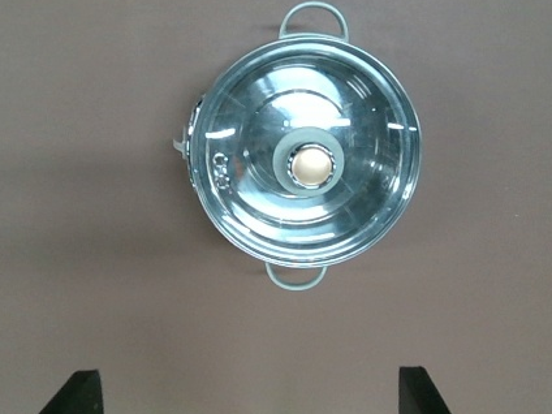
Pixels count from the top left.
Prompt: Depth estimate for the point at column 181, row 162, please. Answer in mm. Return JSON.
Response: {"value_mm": 650}

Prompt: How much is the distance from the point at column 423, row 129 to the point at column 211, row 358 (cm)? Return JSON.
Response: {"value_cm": 43}

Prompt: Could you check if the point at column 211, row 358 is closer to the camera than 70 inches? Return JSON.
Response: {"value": true}

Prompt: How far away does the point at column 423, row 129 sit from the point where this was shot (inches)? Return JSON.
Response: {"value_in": 26}

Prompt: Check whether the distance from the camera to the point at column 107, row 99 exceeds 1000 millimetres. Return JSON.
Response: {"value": false}

